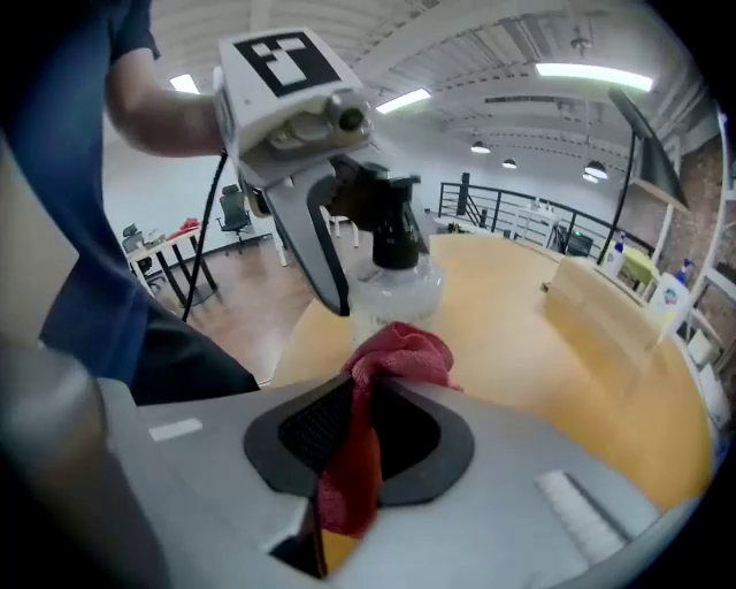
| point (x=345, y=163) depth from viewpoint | 10.3 cm |
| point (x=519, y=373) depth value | 15.9 cm |
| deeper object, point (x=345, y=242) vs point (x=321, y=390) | point (x=345, y=242) |
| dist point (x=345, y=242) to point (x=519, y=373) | 293.9 cm |
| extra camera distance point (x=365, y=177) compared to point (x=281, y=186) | 2.7 cm |
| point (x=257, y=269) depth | 217.8 cm |
